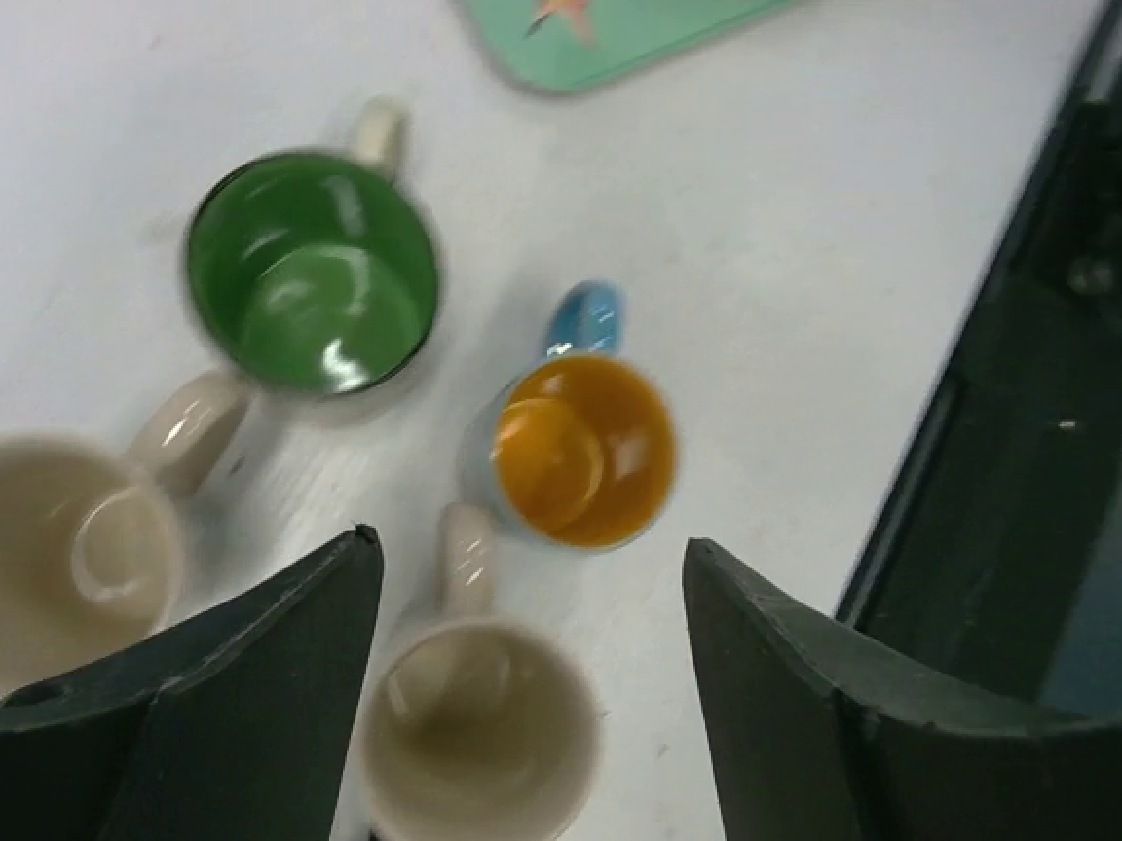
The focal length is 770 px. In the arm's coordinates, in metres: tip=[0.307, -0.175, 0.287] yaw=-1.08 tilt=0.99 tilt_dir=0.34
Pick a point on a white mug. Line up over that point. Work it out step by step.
White mug: pixel (57, 532)
Where the gripper would land: (454, 542)
Gap right in the image ≈ -0.169 m
Gap up in the image ≈ 0.002 m
Image right, in the arm's axes = (cos(yaw), sin(yaw)) = (cos(-1.08), sin(-1.08)) = (0.471, -0.882)
Image up, in the arm's axes = (-sin(yaw), cos(yaw)) = (0.882, 0.471)
Move = gap right × image right + gap up × image up = -0.169 × (0.471, -0.882) + 0.002 × (0.882, 0.471) = (-0.078, 0.150) m
New position = tip + move = (0.307, -0.175) + (-0.078, 0.150) = (0.229, -0.025) m
Length of the move = √((-0.078)² + 0.150²) = 0.169 m
Lined up to begin with (within 0.02 m)? 0.169 ≥ 0.02, so no
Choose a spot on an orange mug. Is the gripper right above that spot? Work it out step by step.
Orange mug: pixel (571, 450)
Where the gripper would land: (454, 542)
Gap right in the image ≈ 0.074 m
Gap up in the image ≈ 0.050 m
Image right, in the arm's axes = (cos(yaw), sin(yaw)) = (cos(-1.08), sin(-1.08)) = (0.471, -0.882)
Image up, in the arm's axes = (-sin(yaw), cos(yaw)) = (0.882, 0.471)
Move = gap right × image right + gap up × image up = 0.074 × (0.471, -0.882) + 0.050 × (0.882, 0.471) = (0.079, -0.042) m
New position = tip + move = (0.307, -0.175) + (0.079, -0.042) = (0.386, -0.217) m
Length of the move = √(0.079² + (-0.042)²) = 0.089 m
Lined up (within 0.02 m)? 0.089 ≥ 0.02, so no
